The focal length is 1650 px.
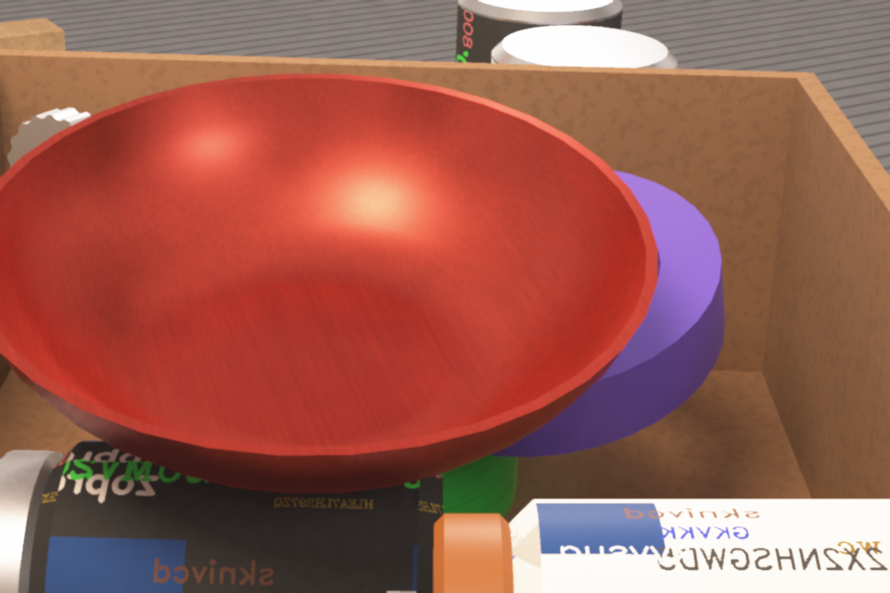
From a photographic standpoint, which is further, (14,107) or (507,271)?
(14,107)

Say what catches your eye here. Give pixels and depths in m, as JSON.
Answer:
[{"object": "bowl", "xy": [316, 278], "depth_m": 0.472}]

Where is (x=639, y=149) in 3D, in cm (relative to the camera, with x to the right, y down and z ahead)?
(7.1, -5.3, 60.1)

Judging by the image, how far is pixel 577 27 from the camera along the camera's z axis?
2.252 feet

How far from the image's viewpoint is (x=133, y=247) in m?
0.462

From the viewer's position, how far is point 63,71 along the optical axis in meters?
0.589

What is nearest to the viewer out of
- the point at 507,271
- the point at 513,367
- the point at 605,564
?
the point at 605,564

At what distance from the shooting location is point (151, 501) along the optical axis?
39.9 centimetres

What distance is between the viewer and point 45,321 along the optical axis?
42.2 cm

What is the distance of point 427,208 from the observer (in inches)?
18.99

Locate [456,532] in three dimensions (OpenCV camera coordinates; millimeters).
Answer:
(2, 45, 318)

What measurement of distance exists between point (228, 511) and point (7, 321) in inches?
2.82

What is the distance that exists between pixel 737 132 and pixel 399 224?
170mm

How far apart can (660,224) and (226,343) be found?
0.144 meters

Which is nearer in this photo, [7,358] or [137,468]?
[7,358]

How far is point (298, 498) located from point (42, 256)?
3.90 inches

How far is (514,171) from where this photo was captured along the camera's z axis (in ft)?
1.554

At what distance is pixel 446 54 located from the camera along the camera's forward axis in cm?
398.3
